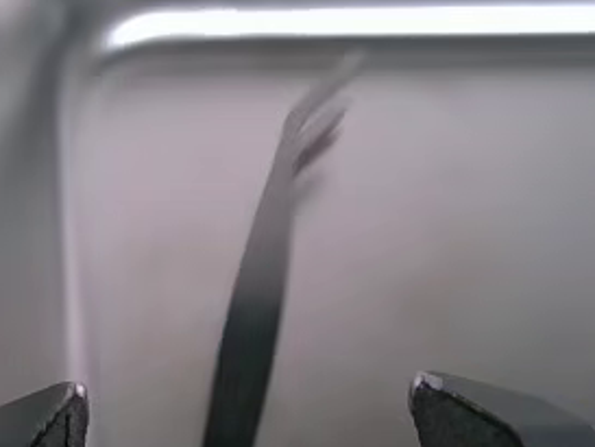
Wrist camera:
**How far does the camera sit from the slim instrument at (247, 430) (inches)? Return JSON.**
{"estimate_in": 5.4}

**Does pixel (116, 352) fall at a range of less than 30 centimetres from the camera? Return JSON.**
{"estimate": true}

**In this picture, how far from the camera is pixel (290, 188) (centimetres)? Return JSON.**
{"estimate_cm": 17.4}

